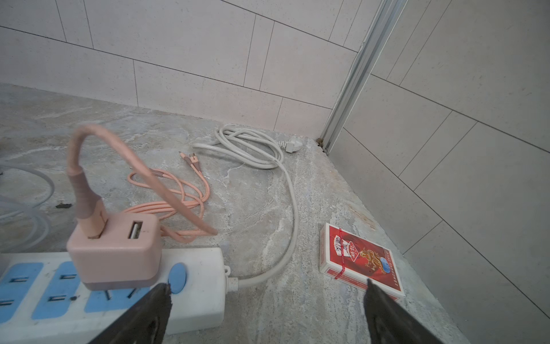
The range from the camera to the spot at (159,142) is 314 mm.
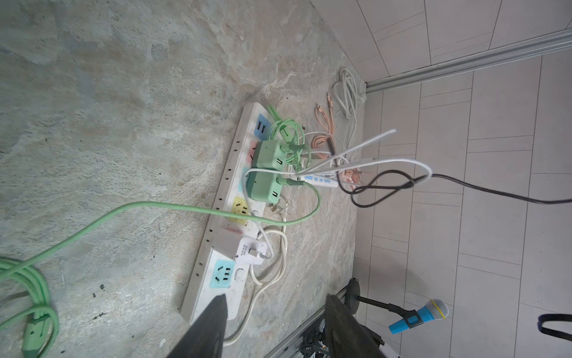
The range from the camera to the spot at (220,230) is 261 mm.
